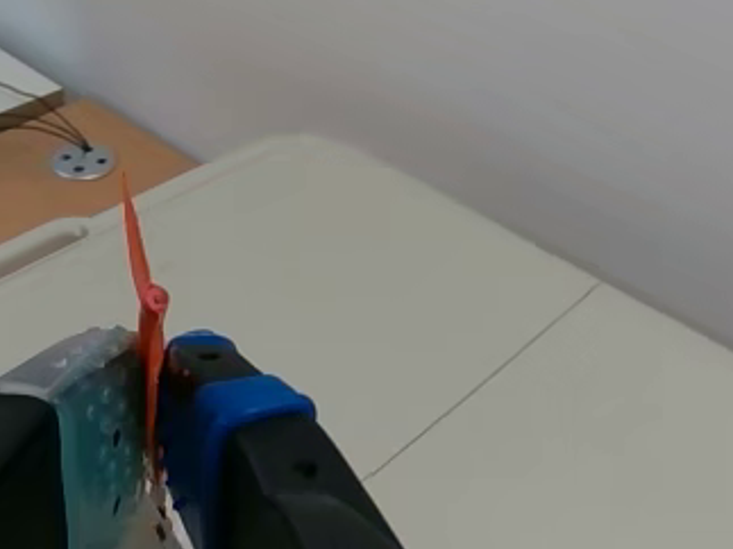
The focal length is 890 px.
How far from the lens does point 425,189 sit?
0.676 m

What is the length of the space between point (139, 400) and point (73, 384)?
21 millimetres

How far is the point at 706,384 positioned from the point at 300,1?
51.7 centimetres

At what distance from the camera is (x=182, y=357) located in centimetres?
11.7

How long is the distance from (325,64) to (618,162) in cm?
29.8

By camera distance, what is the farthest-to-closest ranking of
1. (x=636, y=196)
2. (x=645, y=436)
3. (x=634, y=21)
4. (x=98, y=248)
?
(x=636, y=196) → (x=634, y=21) → (x=98, y=248) → (x=645, y=436)

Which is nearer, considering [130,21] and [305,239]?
[305,239]

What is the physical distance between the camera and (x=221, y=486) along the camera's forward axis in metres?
0.102

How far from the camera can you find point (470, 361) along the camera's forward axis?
541mm

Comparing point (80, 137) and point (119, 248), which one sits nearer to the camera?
point (119, 248)

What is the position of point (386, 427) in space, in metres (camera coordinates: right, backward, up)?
(0.010, -0.492, -0.085)

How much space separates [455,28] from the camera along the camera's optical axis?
76.7 cm

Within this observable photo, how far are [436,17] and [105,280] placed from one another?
38.2cm

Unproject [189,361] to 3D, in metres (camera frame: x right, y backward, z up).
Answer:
(-0.023, -0.114, -0.011)

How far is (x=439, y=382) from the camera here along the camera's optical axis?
1.723ft

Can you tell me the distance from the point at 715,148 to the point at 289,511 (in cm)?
65.5

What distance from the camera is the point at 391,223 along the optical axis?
63.8cm

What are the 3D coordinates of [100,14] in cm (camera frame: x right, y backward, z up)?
(-32.0, -106.1, 31.4)

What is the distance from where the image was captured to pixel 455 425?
50.1 centimetres

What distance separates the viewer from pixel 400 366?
0.531 metres

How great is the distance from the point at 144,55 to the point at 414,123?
38.6 cm

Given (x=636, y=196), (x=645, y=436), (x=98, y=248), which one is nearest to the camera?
(x=645, y=436)

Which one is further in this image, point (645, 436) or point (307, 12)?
point (307, 12)
